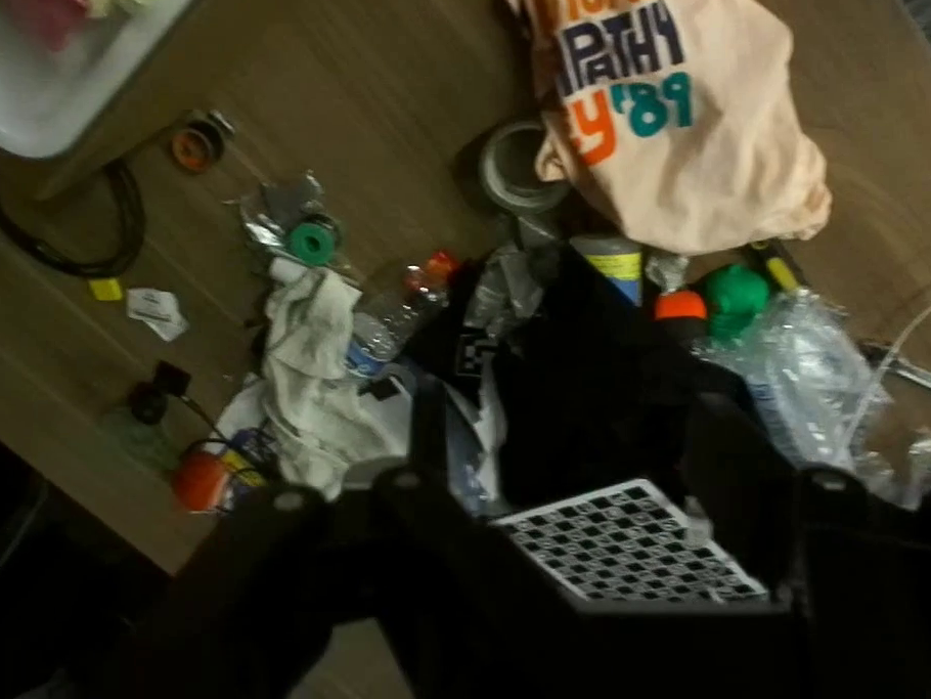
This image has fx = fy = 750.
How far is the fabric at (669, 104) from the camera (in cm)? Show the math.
True span ≈ 20.1 cm
Endpoints: (543, 112), (791, 97)
Span in pixels = sqrt((791 - 543)^2 + (112 - 97)^2) = 248 px
Distance = focal length * true span / span in pixels = 750 * 20.1 / 248 = 60.8 cm
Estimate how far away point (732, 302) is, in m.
0.726
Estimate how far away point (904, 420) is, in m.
0.785
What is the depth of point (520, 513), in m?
0.797
